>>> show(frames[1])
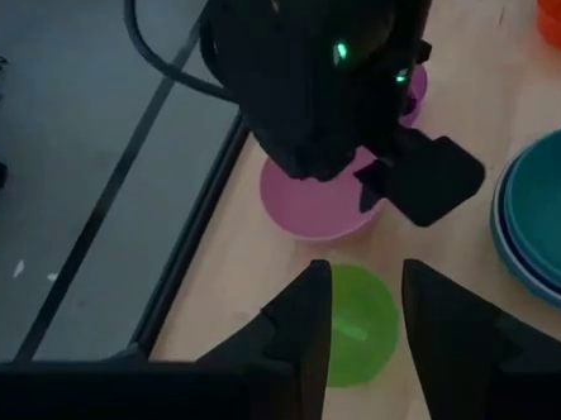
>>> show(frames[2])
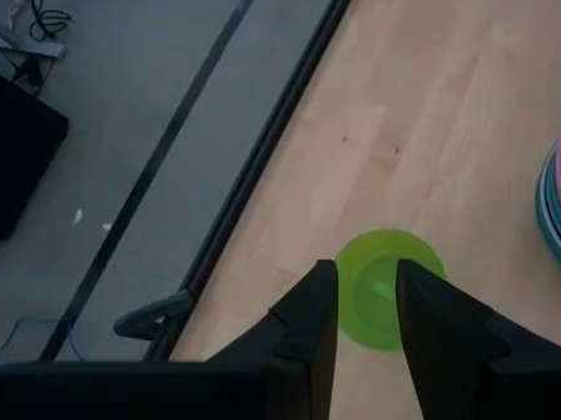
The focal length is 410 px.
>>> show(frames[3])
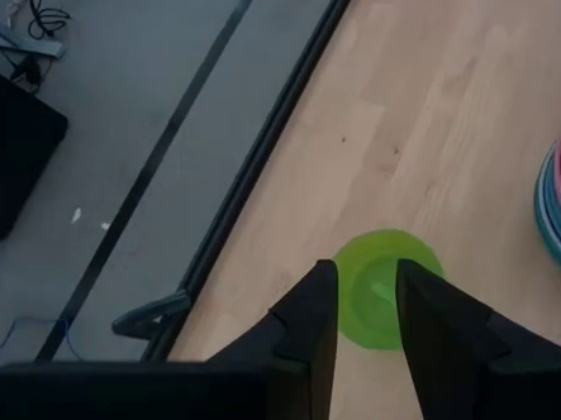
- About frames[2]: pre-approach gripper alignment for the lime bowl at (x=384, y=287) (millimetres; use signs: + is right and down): [43, 176]
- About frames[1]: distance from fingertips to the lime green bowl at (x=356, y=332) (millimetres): 347
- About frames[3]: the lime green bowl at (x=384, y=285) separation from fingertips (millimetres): 343
